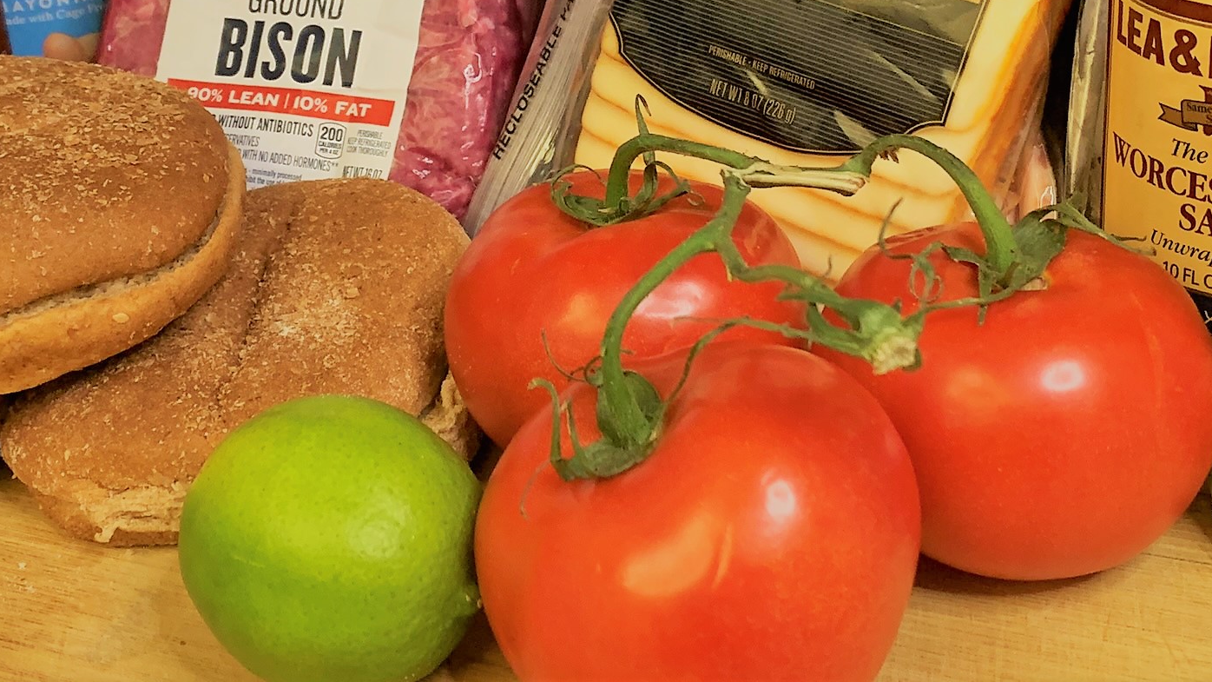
| estimated depth of the red tomato at (1049, 408) | 43.9 cm |
| point (1164, 308) depth estimate | 45.1 cm |
| sensor-to-point (299, 375) distance | 49.8 cm |
| sensor-to-point (346, 262) distance | 52.5 cm |
| depth at point (479, 101) | 58.8 cm |
| the red tomato at (1049, 408) / point (346, 262) distance | 16.2 cm |
